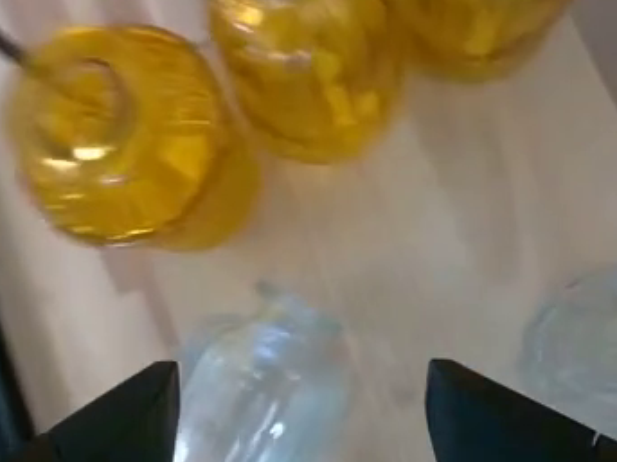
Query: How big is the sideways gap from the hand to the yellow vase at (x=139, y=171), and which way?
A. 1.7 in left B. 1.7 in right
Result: A. 1.7 in left
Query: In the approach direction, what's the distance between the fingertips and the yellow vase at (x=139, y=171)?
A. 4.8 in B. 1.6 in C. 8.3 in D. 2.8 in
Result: D. 2.8 in
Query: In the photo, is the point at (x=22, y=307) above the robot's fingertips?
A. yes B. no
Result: A. yes
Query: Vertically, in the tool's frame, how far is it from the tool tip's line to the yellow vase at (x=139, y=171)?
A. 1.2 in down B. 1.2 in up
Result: B. 1.2 in up
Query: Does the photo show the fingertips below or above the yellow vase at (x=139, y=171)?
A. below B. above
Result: A. below
